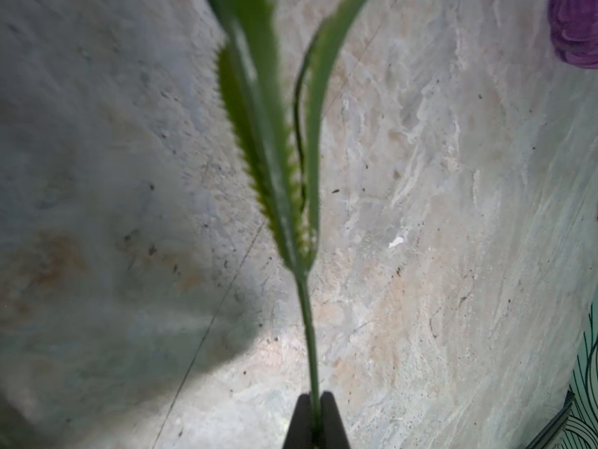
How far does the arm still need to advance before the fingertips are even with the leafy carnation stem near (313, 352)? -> ~2.7 cm
